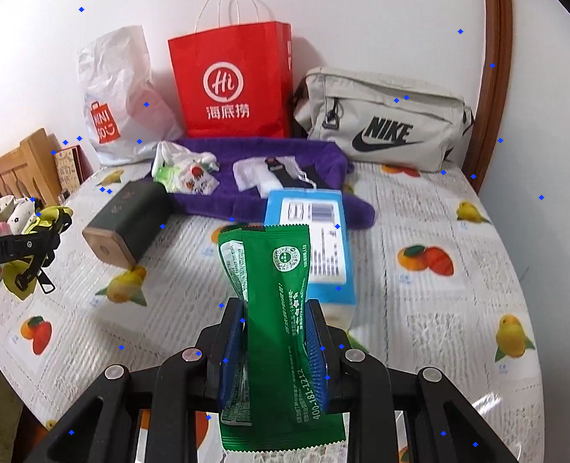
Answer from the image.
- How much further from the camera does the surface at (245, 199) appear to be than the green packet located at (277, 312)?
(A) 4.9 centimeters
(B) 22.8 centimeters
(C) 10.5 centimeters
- B
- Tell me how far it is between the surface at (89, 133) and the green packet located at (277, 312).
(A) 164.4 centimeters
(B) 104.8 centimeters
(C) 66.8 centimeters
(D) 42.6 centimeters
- C
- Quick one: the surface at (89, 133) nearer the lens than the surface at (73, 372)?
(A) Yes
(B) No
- B
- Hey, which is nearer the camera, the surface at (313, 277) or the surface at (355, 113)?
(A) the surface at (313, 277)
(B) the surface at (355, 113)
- A
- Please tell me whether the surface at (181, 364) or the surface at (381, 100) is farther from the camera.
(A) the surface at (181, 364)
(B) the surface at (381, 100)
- B
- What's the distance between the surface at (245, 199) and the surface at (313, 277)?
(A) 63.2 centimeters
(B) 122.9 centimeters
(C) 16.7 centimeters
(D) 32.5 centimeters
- C
